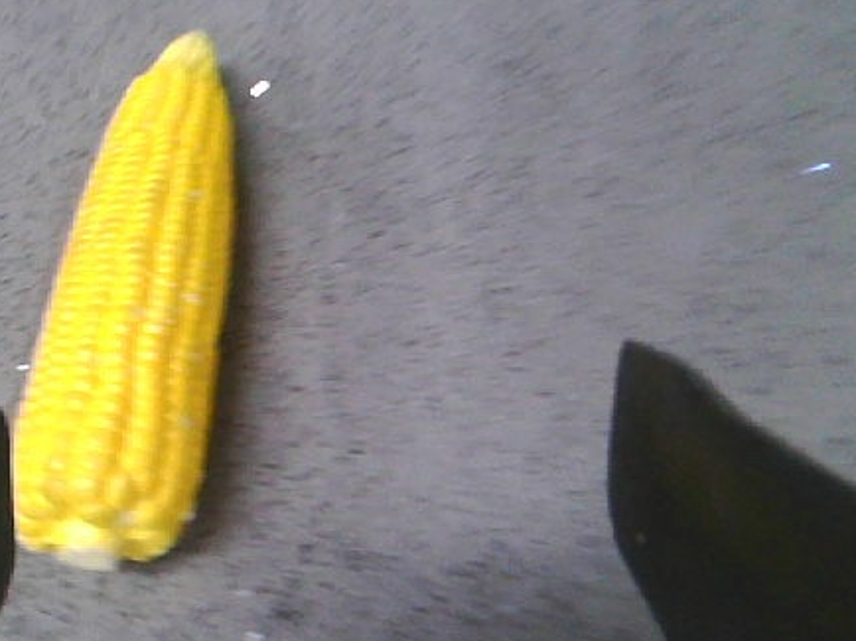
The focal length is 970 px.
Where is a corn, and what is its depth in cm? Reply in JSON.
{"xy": [113, 427], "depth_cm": 23.1}
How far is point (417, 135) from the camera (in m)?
0.344
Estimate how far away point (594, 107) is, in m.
0.345
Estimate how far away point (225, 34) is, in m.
0.387
